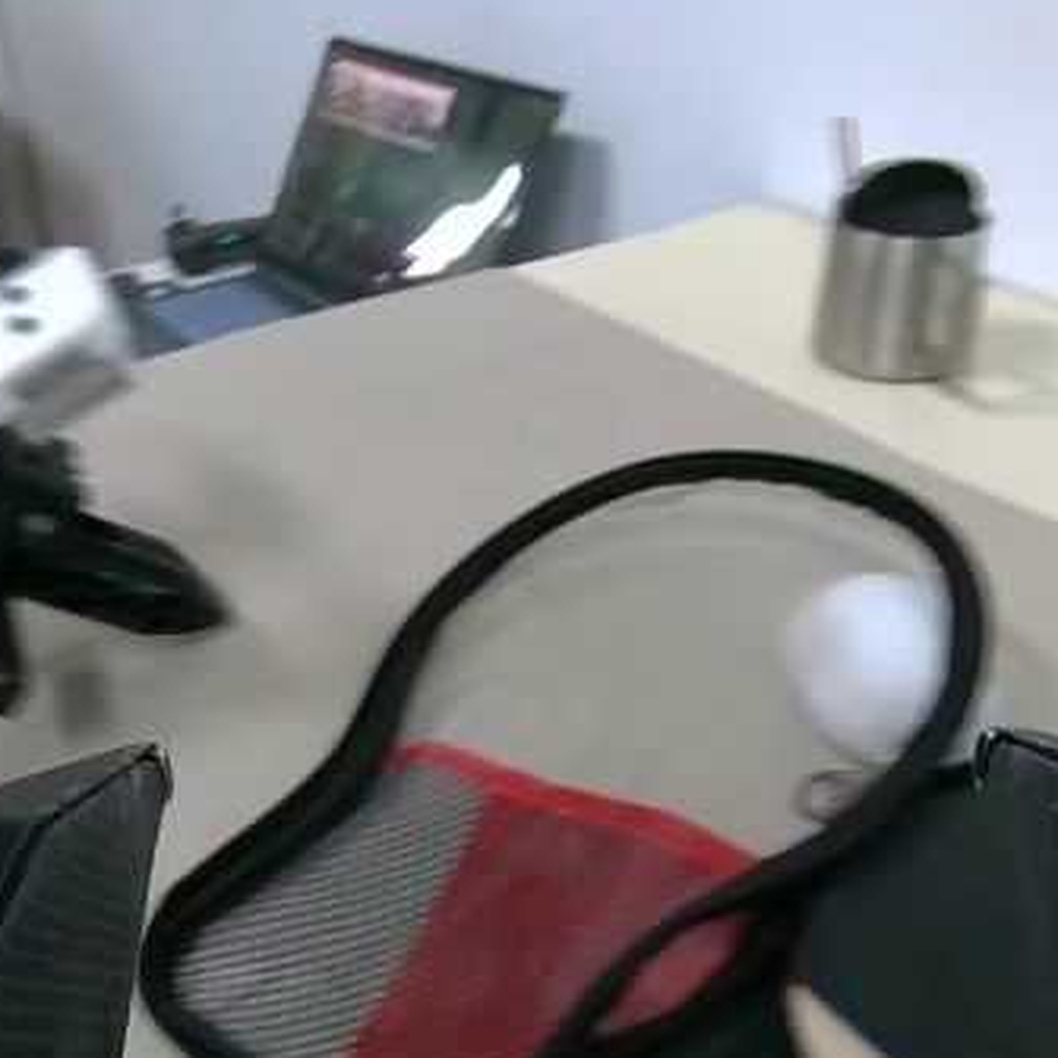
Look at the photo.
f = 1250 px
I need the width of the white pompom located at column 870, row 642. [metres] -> 0.051 metres
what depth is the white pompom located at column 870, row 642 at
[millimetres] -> 358 millimetres
